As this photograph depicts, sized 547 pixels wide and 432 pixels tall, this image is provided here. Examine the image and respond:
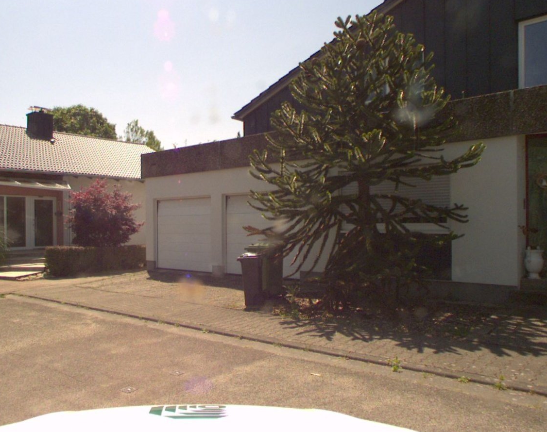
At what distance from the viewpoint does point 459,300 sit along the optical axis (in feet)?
30.6

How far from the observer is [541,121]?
871 centimetres

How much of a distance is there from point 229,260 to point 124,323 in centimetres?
551

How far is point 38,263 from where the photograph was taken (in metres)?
14.5

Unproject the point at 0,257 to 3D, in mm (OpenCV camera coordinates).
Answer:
(-8882, 1342, 13801)

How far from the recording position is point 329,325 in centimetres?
718

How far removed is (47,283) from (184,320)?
22.5ft

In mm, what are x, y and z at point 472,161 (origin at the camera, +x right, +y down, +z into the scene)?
(3389, -948, 9334)

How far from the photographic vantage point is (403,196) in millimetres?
10042

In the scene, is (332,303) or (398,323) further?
(332,303)

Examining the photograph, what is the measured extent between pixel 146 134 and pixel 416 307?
170 feet

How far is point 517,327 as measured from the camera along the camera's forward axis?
6957mm

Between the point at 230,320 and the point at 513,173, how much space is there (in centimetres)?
545

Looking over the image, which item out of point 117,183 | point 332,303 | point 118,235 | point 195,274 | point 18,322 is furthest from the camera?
point 117,183

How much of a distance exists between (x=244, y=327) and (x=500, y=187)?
17.2 ft

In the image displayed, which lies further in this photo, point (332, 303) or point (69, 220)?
point (69, 220)

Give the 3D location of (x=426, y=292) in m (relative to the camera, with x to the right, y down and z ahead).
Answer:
(2.34, 1.24, 8.28)

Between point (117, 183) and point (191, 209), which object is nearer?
point (191, 209)

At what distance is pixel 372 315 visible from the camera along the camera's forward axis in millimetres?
7962

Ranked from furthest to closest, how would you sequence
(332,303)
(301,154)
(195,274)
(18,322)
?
(195,274)
(301,154)
(332,303)
(18,322)

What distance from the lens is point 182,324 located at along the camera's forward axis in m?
7.13

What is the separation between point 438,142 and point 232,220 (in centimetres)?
554

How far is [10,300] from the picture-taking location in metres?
9.42
